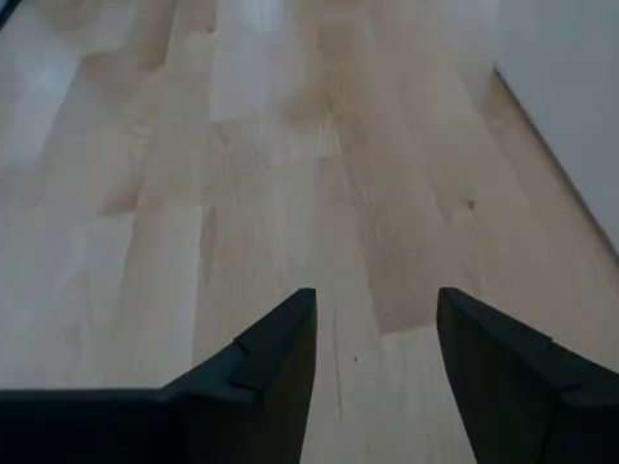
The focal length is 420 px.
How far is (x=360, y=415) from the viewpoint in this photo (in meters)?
0.164

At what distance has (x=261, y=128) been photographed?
0.285 meters

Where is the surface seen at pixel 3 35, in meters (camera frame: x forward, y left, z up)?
(0.471, 0.329, 0.212)

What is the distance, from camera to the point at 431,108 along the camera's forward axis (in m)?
0.261

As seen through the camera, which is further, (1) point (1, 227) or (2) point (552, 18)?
(1) point (1, 227)

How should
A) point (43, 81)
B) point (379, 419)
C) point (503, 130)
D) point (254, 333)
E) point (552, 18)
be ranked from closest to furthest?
point (254, 333), point (379, 419), point (552, 18), point (503, 130), point (43, 81)

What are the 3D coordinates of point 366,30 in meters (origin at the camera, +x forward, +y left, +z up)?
(0.331, -0.046, 0.161)

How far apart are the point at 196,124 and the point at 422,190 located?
17.0 centimetres

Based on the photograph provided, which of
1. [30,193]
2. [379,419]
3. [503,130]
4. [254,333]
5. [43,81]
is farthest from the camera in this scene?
[43,81]

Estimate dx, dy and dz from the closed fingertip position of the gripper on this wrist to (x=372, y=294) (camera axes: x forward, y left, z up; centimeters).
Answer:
(8.6, -1.2, -1.0)

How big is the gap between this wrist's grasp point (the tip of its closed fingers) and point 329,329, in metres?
0.085

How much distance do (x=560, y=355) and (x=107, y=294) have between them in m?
0.219

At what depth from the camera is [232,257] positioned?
224 millimetres

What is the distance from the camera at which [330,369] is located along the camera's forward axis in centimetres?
17.8

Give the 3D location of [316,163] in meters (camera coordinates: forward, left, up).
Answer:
(0.253, -0.005, 0.042)

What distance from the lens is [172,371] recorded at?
19.3cm

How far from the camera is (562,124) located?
205 mm

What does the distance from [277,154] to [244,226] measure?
57 mm

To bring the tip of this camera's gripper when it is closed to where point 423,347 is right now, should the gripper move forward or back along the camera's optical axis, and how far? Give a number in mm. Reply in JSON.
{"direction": "forward", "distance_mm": 66}

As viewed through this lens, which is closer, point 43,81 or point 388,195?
point 388,195

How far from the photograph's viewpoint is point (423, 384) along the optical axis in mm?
165

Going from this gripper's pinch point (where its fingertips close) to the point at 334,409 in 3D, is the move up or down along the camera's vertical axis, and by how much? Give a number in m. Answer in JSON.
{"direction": "down", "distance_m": 0.052}

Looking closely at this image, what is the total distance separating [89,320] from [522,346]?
8.37 inches

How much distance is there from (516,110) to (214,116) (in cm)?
20.1

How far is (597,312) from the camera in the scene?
166 mm

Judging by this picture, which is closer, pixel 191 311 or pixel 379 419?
pixel 379 419

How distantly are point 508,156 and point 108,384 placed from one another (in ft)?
0.765
